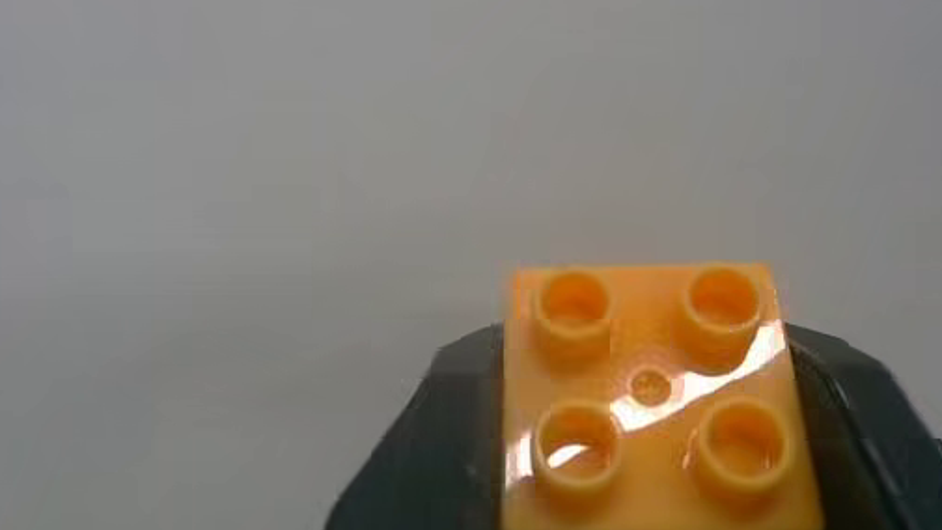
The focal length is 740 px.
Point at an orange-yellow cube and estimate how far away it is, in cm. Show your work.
Location: (659, 426)
Opposite edges: (504, 440), (804, 432)
Size in the image = √((804 − 504)² + (440 − 432)²) = 300 px
Actual size ≈ 3.2 cm
Depth = focal length × actual size / size in the image = 740 × 3.2 / 300 = 7.9 cm
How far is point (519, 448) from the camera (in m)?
0.08
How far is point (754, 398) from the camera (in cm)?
7.3
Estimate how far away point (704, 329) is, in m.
0.08
